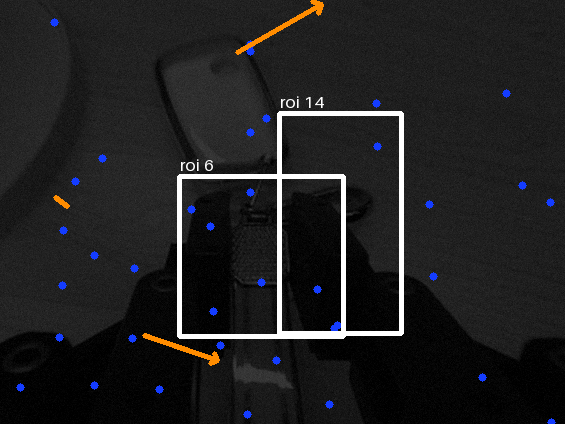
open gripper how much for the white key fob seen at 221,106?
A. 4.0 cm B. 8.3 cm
A. 4.0 cm

